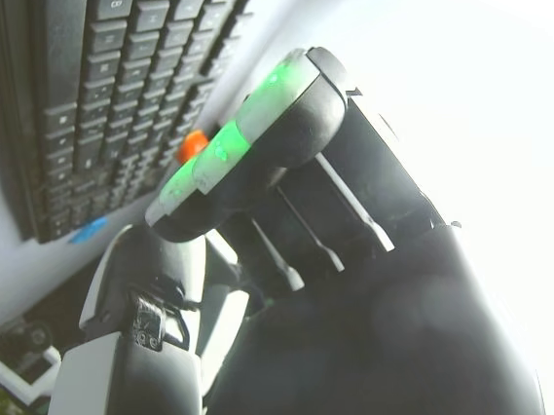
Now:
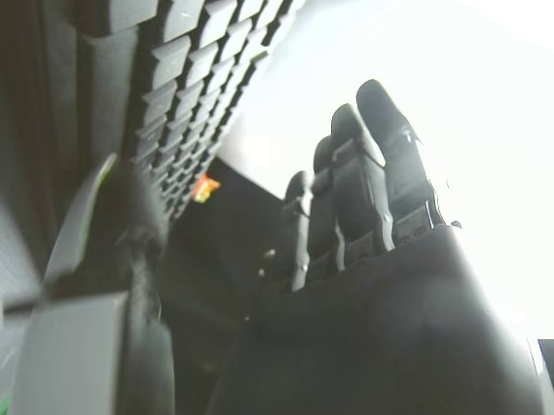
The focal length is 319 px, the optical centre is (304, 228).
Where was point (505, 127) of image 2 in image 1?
[513, 153]
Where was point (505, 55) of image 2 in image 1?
[524, 76]
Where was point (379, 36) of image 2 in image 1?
[401, 35]
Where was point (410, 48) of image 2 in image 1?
[430, 52]
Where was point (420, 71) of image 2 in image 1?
[436, 78]
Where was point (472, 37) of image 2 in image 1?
[493, 52]
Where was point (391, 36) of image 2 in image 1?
[414, 37]
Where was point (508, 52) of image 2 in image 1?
[527, 73]
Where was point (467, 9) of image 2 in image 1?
[492, 22]
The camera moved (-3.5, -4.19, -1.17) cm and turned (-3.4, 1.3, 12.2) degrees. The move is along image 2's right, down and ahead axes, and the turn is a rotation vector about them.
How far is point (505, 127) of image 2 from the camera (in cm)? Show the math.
Same point in image 1: (513, 153)
Lens distortion: small
Corrected for the turn = (513, 153) rotated by (3.4, -1.3, -12.2) degrees = (484, 92)
Shift in y = 92 - 127 = -35 px
Pixels from centre = 92 - 228 = -136 px
Depth = (focal length × move down - pixels from centre × move ahead) / shift = (319 × (-4.19) - (-136) × (-1.17)) / (-35) = (-1336.61 - 159.12) / (-35) = -1495.73 / (-35) = 42.7 cm
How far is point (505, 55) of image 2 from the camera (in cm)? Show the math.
Same point in image 1: (524, 76)
Lens distortion: small
Corrected for the turn = (524, 76) rotated by (3.4, -1.3, -12.2) degrees = (481, 11)
Shift in y = 11 - 55 = -44 px
Pixels from centre = 11 - 228 = -217 px
Depth = (focal length × move down - pixels from centre × move ahead) / shift = (319 × (-4.19) - (-217) × (-1.17)) / (-44) = (-1336.61 - 253.89) / (-44) = -1590.5 / (-44) = 36.1 cm
